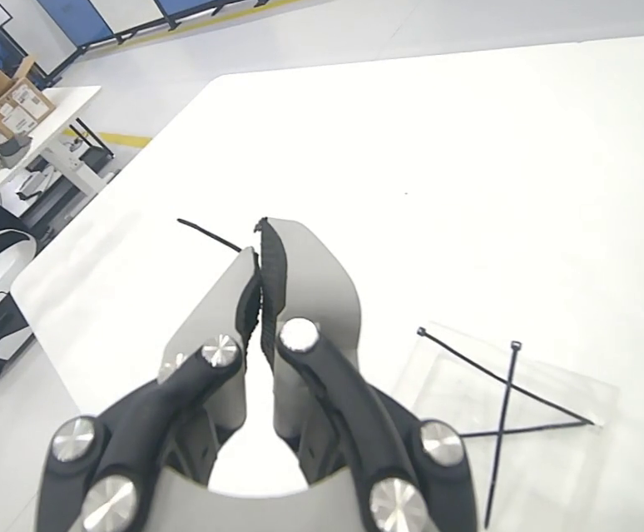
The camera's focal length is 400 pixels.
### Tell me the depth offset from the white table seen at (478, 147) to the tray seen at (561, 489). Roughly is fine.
approx. -16 centimeters

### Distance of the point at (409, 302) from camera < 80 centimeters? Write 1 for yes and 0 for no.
1

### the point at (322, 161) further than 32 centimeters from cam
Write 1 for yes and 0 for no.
1

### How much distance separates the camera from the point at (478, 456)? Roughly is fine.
approx. 24 centimeters

